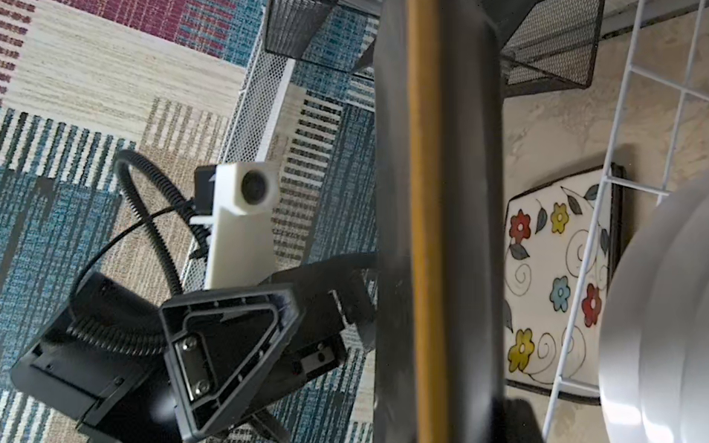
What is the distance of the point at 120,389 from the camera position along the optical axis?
35.4cm

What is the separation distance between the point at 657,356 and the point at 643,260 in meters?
0.04

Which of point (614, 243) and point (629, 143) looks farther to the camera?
point (629, 143)

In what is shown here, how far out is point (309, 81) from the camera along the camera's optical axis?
0.81 m

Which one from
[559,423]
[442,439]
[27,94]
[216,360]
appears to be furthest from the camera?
[27,94]

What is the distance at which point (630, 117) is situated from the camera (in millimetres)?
476

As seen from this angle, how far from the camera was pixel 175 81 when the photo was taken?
30.89 inches

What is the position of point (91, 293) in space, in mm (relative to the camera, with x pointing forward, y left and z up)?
(362, 153, -37)

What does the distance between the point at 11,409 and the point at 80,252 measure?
19.7 cm

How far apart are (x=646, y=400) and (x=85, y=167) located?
76.1 cm

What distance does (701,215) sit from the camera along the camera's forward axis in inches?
7.45

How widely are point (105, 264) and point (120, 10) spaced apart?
0.33 m

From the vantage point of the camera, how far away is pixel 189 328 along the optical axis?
29.1 centimetres

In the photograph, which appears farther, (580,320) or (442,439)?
(580,320)

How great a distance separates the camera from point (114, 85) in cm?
77.2

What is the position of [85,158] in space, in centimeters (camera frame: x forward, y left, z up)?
(77.7, 34.7, 8.7)

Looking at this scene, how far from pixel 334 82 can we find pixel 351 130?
7.7 centimetres

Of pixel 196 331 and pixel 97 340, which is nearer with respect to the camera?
pixel 196 331

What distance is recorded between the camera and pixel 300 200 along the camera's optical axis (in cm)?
83.4

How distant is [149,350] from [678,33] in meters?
0.51

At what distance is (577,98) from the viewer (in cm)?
58.2

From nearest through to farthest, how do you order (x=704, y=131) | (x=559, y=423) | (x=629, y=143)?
(x=704, y=131), (x=629, y=143), (x=559, y=423)

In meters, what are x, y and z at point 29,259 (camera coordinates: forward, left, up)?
(0.783, 0.404, -0.036)
